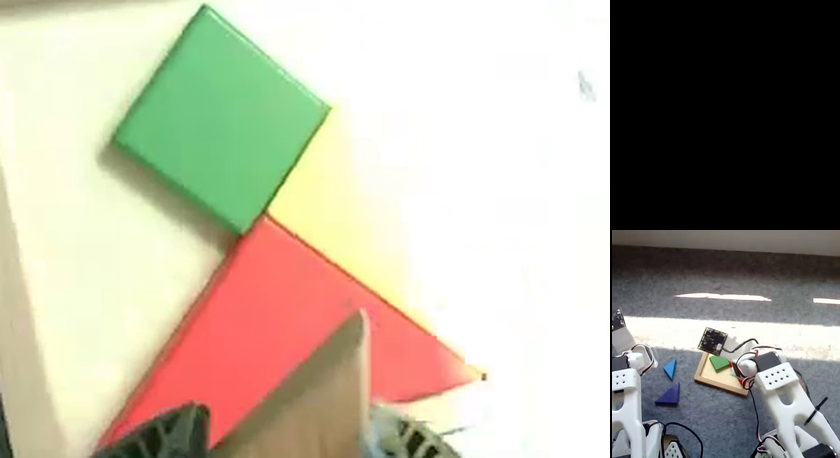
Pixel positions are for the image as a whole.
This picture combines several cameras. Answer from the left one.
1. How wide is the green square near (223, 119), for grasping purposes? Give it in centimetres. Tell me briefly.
To grasp the green square near (223, 119), the gripper must open about 3.6 centimetres.
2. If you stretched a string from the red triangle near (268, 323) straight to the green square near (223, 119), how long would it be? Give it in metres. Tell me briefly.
The distance from the red triangle near (268, 323) to the green square near (223, 119) is 0.046 metres.
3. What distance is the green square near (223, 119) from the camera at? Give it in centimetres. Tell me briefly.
The green square near (223, 119) appears at a camera distance of 17.2 centimetres.
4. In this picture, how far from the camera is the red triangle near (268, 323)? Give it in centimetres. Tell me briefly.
The distance between the lens and the red triangle near (268, 323) is 17.9 centimetres.
